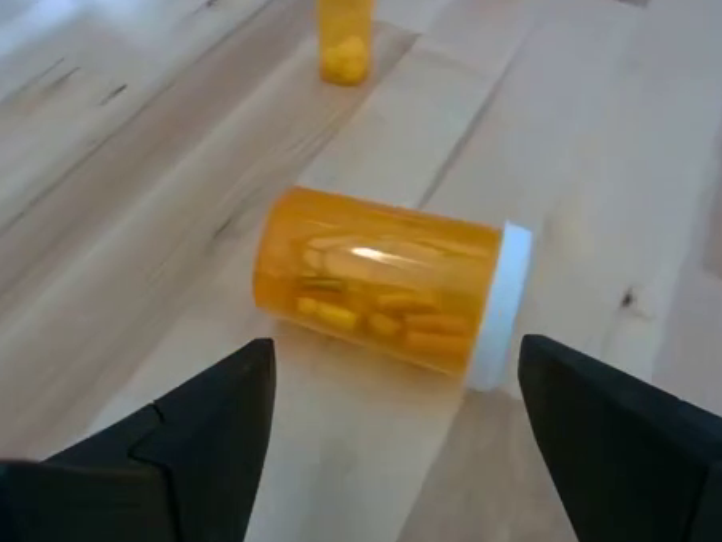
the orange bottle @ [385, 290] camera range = 13.0 centimeters.
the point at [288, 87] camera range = 22.4 centimeters.
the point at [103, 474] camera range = 4.6 centimeters.
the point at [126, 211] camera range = 18.3 centimeters.
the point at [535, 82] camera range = 23.3 centimeters.
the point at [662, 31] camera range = 26.0 centimeters.
